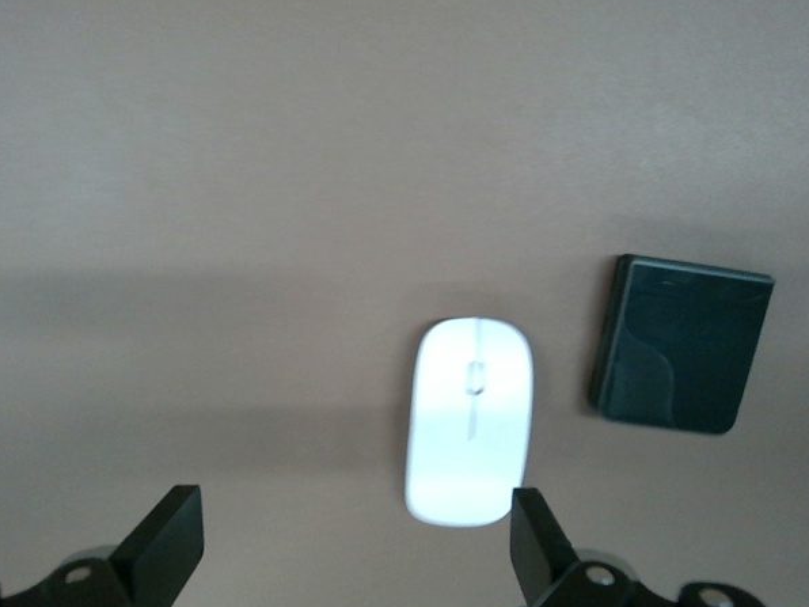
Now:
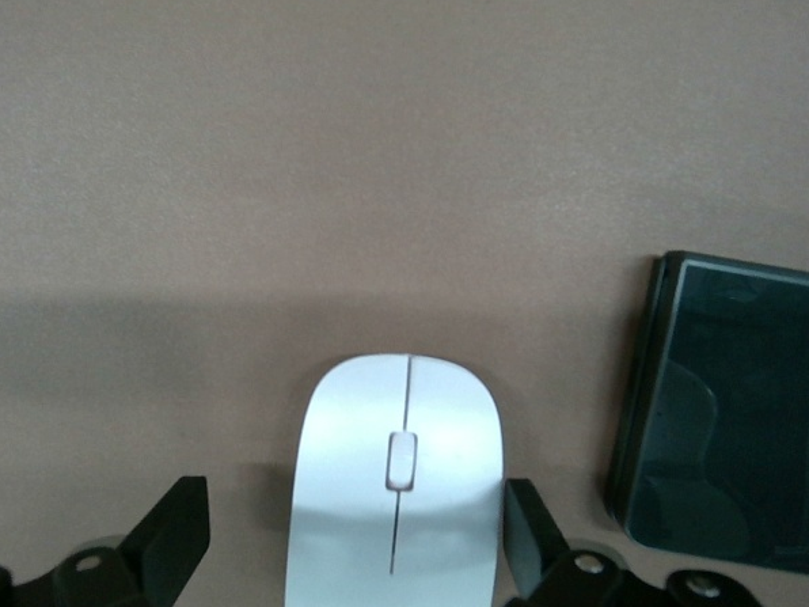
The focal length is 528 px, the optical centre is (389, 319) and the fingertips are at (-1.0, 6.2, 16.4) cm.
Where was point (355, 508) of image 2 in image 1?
[450, 404]
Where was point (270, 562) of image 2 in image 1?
[386, 451]
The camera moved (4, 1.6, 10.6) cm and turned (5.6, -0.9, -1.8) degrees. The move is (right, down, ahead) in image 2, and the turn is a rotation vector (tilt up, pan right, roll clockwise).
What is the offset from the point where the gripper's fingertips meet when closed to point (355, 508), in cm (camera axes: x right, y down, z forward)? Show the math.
Match in image 1: (450, 404)
Lens distortion: small
With the camera's turn undone = (450, 404) rotated by (-5.6, 0.9, 1.8) degrees = (456, 460)
Shift in x = 456 - 355 = 101 px
Pixels from centre = 456 - 389 = 67 px
Depth = (focal length * move right - pixels from centre * move ahead) / shift = (528 * 4 - 67 * 10.6) / 101 = (2112 - 710.2) / 101 = 1401.8 / 101 = 13.9 cm
Right of the camera = (x - centre x) * depth / focal length = (355 - 389) * 13.9 / 528 = -0.9 cm
Down from the camera = (y - centre y) * depth / focal length = (508 - 319) * 13.9 / 528 = 5.0 cm
From the fingertips = (right, down, depth) - fingertips = (-0.9, 5.0, 13.9) - (-1.0, 6.2, 16.4) = (0.1, -1.2, -2.5) cm
Between the fingers? maybe
